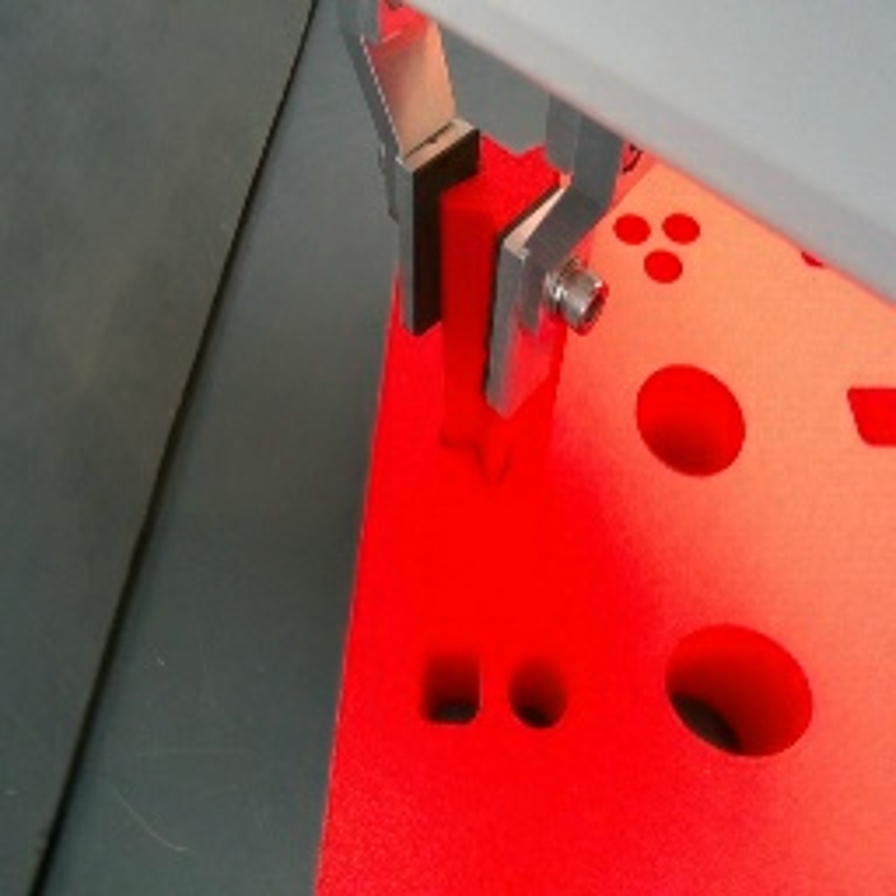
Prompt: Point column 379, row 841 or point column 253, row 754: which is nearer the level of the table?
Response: point column 253, row 754

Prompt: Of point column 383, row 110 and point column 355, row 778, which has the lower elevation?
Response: point column 355, row 778

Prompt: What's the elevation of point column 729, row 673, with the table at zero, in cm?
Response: 3.1

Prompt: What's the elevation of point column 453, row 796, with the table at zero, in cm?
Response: 5.1

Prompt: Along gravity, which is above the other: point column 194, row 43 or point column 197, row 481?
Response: point column 194, row 43

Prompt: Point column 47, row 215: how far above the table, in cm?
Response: 6.6

